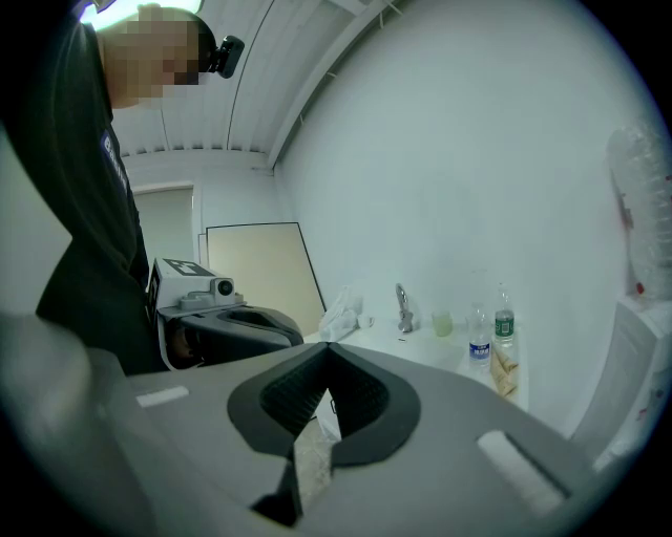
depth of the surface at (342, 171)
(Unit: centimeters) Return JSON.

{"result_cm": 103.7}

I need to know: is the surface at (406, 315) over 100cm from the camera? Return JSON.

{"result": false}

Can you estimate how far the surface at (348, 221) is from the surface at (342, 171) (centimeters)? Return JSON.

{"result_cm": 37.1}

How far off is the surface at (302, 248) from the surface at (270, 277) (centimeters)? Return JSON.

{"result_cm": 45.8}

